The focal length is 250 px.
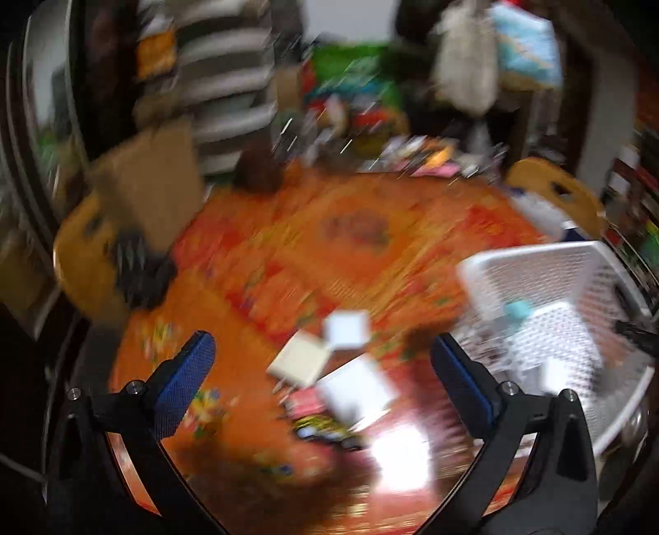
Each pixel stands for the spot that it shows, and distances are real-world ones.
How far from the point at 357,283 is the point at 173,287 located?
287mm

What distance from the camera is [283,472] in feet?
0.57

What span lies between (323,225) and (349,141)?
24.0 centimetres

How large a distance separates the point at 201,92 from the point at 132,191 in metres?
0.29

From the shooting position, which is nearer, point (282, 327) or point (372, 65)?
point (282, 327)

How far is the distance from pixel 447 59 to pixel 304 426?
1025 millimetres

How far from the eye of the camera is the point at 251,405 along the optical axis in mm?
229

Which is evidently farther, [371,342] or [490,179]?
[490,179]

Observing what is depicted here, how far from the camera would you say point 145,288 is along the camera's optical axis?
11.66 inches

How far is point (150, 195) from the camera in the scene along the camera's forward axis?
0.35 metres

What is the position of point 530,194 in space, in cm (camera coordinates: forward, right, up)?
(60.5, 69.9, 21.7)

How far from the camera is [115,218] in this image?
33.0 centimetres

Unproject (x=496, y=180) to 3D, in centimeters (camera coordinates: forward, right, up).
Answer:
(61.8, 54.4, 24.2)

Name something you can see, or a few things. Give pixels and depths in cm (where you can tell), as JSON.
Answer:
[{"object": "cream square block", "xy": [300, 362], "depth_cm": 23.9}, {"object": "larger white block", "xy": [356, 391], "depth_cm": 20.8}, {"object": "basket", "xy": [535, 255], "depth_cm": 20.2}, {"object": "teal charger", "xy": [519, 309]}, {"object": "pale blue-white square block", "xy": [347, 327], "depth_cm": 26.9}]

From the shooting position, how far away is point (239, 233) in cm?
45.2

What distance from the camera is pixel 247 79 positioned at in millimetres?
446

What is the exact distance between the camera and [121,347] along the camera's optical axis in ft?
0.87

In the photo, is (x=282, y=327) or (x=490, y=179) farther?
(x=490, y=179)
